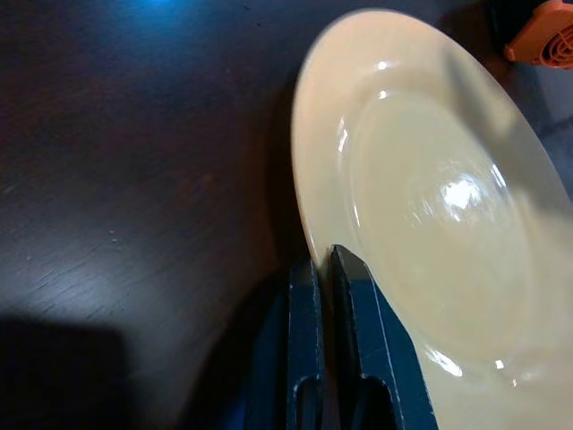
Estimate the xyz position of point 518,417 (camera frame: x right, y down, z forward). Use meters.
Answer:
(0.087, 0.077, 0.134)

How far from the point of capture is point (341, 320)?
8.1 cm

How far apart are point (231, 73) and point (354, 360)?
0.105 m

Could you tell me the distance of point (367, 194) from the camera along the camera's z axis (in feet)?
0.452

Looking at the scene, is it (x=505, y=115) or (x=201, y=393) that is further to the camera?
(x=505, y=115)

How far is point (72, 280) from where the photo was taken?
0.290ft

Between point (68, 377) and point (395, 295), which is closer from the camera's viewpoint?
point (68, 377)

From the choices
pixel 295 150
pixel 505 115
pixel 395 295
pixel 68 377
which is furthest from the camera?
pixel 505 115

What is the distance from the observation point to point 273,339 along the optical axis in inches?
2.93

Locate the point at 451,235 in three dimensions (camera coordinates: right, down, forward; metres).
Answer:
(0.073, 0.010, 0.159)

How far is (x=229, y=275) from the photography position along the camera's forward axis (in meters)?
0.109

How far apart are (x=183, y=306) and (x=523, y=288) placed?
0.166m

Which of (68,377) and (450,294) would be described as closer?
(68,377)

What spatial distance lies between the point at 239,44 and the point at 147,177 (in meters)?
0.067

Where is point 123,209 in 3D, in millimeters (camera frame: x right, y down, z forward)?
(-44, -1, 99)

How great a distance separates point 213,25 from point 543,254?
0.656 feet

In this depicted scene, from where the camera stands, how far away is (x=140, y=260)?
0.097 metres

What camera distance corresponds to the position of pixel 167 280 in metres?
0.099

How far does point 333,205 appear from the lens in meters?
0.116

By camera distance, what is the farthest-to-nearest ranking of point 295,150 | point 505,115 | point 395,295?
point 505,115
point 395,295
point 295,150

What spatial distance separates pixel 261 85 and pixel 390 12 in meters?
0.071

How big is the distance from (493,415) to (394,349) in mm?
91

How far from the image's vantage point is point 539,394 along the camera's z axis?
14.7 centimetres
